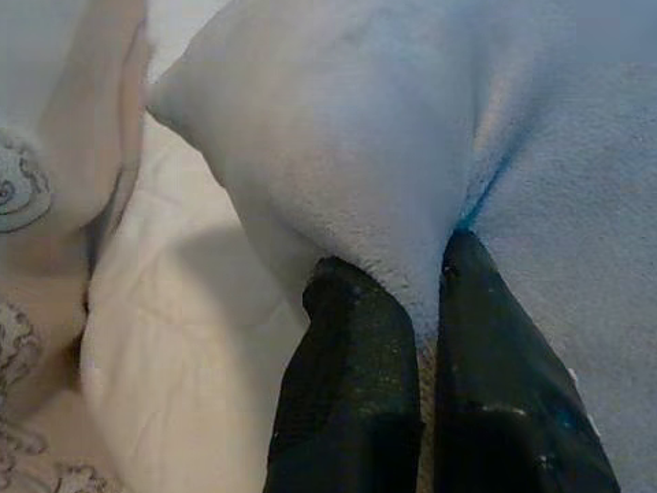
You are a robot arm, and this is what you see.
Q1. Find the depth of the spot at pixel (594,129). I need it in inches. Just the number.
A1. 3.8

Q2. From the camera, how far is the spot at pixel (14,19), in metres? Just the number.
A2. 0.338

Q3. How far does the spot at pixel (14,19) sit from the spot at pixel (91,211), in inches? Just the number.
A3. 4.8

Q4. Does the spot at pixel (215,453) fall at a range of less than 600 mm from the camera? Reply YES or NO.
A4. YES

